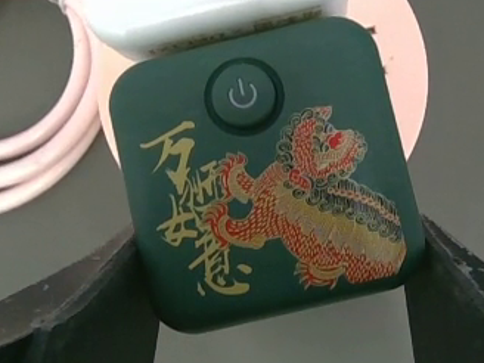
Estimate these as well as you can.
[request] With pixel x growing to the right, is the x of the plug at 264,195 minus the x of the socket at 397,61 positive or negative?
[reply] negative
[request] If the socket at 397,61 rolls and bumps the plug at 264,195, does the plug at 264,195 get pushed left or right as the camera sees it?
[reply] left
